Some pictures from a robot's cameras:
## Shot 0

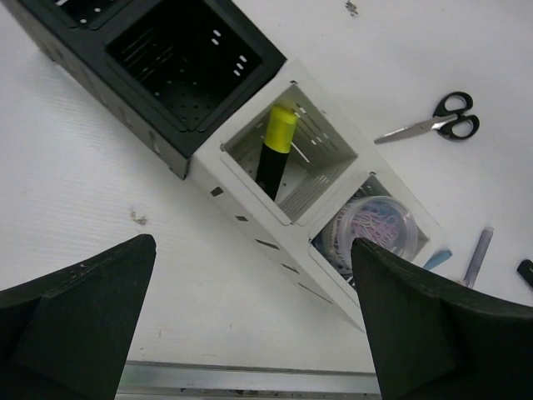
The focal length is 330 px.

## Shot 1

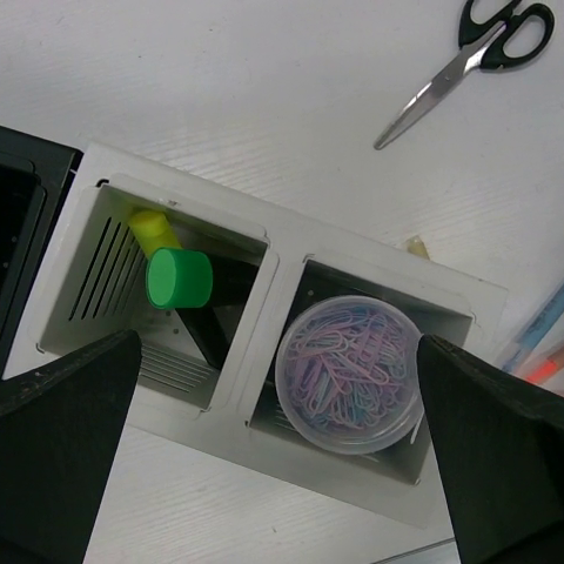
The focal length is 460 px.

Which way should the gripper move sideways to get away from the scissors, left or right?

Left

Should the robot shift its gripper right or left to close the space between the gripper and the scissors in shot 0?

Right

